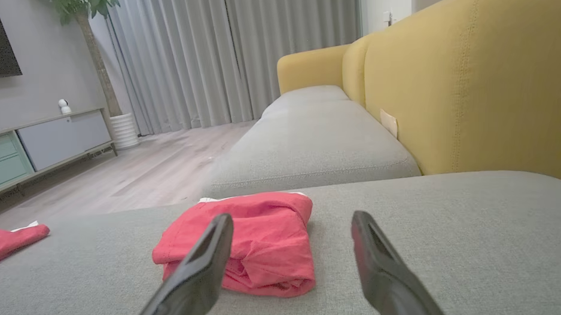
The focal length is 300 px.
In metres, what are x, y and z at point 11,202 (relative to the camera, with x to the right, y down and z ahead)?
(-1.982, 0.329, 2.130)

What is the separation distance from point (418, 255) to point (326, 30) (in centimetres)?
381.0

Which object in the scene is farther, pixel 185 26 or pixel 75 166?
pixel 185 26

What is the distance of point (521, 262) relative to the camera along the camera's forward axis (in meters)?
0.251

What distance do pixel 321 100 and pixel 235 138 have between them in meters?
1.367

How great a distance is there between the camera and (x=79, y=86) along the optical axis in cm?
331.5

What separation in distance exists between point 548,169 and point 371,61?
3.271ft

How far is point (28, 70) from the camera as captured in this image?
2.736 metres

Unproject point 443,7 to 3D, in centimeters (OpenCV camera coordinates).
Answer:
(35.5, -32.6, 66.9)

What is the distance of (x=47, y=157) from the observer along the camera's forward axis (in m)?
2.321

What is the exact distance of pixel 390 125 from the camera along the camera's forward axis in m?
1.037

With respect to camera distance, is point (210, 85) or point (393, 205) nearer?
point (393, 205)

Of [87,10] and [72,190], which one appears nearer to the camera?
[72,190]

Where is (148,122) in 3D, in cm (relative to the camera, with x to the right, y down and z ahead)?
(-184.5, -48.1, 424.3)

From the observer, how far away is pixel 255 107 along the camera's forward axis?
404.8 centimetres

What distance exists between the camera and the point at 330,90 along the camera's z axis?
7.880ft

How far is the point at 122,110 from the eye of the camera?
3.956 metres

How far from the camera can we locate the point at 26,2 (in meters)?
2.820

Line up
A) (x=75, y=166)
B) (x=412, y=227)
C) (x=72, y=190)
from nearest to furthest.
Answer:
1. (x=412, y=227)
2. (x=72, y=190)
3. (x=75, y=166)

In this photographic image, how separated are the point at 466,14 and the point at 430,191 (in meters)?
0.361

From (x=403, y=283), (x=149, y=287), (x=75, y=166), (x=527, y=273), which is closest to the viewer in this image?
(x=403, y=283)

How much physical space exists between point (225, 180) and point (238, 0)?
352.2 centimetres

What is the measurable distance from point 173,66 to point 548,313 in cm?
430.3
